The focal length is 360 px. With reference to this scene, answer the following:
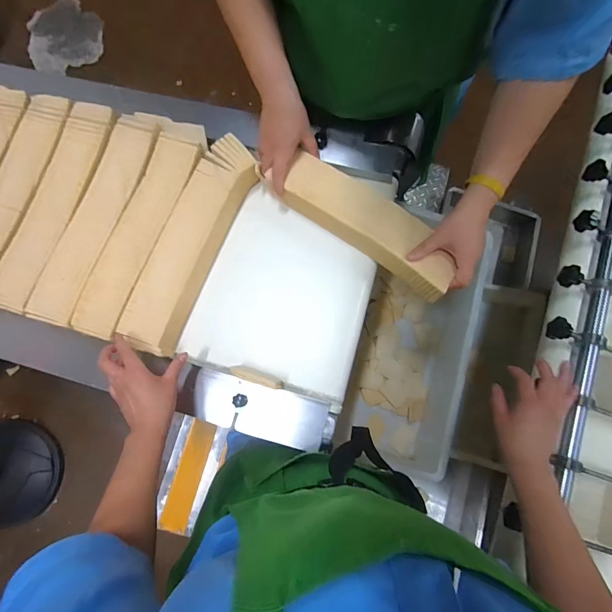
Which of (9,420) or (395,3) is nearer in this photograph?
(395,3)

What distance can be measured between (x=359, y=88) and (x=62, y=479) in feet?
5.67

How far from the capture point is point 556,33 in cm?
44.5

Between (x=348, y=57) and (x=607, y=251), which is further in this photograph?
(x=607, y=251)

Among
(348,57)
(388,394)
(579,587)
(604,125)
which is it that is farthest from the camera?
(388,394)

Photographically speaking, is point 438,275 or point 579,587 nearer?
point 579,587

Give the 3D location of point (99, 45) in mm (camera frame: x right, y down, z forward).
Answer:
(-1030, -1287, 1830)

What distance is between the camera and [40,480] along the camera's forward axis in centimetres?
138.1

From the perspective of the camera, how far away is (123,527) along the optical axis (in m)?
0.35

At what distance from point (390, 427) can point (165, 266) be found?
0.73m

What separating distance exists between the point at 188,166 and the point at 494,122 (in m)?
0.47

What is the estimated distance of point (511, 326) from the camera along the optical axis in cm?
135.8

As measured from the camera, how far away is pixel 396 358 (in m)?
1.01

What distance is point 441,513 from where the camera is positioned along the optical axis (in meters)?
1.41

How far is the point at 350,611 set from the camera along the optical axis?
0.19 m

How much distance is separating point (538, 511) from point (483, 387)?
43.22 inches

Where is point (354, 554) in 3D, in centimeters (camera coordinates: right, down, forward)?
(3.1, 16.1, 22.1)

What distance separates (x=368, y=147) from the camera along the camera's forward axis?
66.9cm

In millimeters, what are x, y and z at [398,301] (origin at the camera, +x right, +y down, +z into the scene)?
(264, -10, 1030)

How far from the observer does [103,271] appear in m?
0.58

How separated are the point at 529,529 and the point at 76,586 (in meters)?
0.47

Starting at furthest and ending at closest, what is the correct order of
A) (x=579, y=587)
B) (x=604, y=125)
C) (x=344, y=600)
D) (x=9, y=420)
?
(x=9, y=420)
(x=604, y=125)
(x=579, y=587)
(x=344, y=600)

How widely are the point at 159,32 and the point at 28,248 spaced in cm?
175.4
